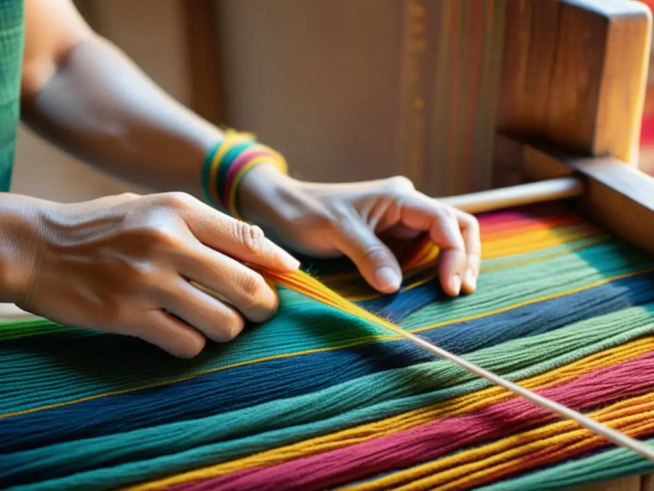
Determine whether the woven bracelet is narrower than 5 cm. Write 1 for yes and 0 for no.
1
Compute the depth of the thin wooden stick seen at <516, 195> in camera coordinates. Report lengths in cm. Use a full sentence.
Measured from the camera, the thin wooden stick seen at <516, 195> is 80.2 cm away.
